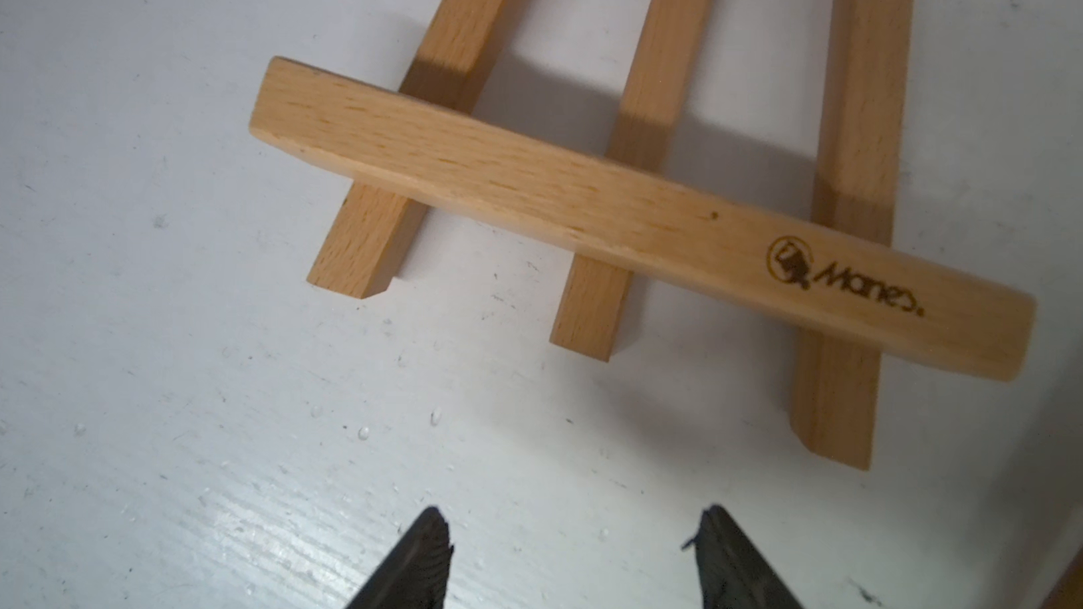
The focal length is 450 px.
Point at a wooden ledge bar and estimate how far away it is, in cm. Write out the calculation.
Position in the image: (787, 267)
Endpoints: (257, 101), (1026, 343)
Size in pixels = sqrt((1026 - 257)**2 + (343 - 101)**2) = 806 px
Real size ~ 19.0 cm
Distance = focal length * real size / size in pixels = 450 * 19.0 / 806 = 10.6 cm
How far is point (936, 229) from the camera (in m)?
0.15
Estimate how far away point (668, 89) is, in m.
0.14
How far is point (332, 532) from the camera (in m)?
0.15
